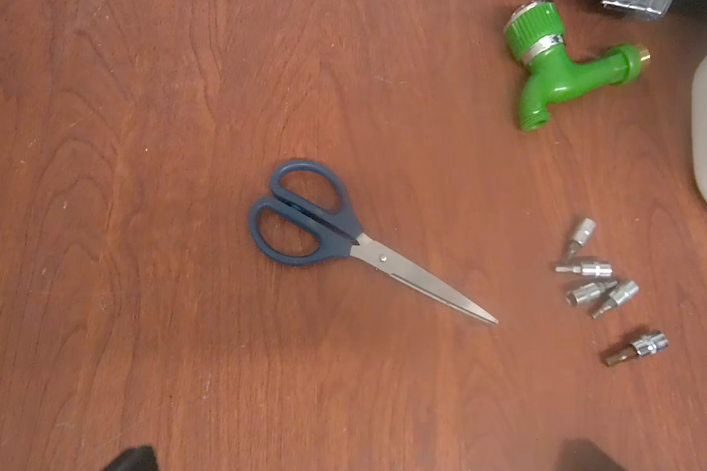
Is a leftward move in the image the correct choice for getting from the scissors to the green tap?
A. yes B. no

B.

With y measured upward from the image's bottom edge, which of the green tap or the scissors comes first when sorting by y ascending?
A. the green tap B. the scissors

B.

If the green tap's image x-coordinate (increasing rightward) were mistakenly reported using the scissors's, would the value be too small or too large?
A. too small B. too large

A.

If you slide a sheet of paper down over the printed photo from its top edge, which of the green tap or the scissors gets hidden first?
A. the scissors B. the green tap

B.

